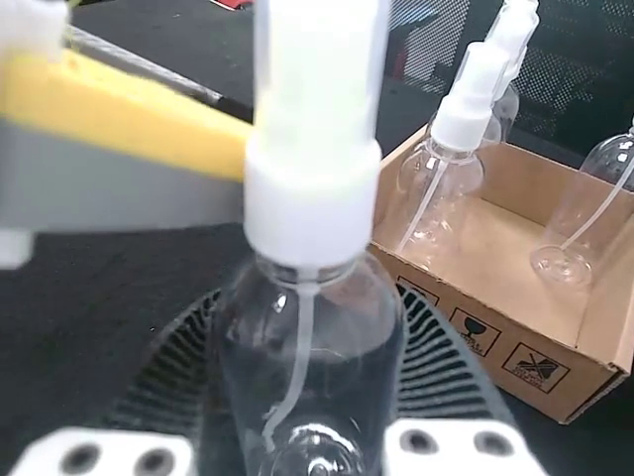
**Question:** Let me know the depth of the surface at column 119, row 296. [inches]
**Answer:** 10.4 in.

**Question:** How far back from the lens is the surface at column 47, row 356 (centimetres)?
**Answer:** 23.4 cm.

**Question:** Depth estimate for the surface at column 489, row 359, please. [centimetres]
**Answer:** 22.5 cm.

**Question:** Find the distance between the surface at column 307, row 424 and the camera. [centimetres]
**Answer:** 10.4 cm.

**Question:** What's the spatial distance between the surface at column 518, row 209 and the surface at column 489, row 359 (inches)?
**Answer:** 6.2 in.

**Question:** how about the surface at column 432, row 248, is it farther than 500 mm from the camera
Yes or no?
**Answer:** No.

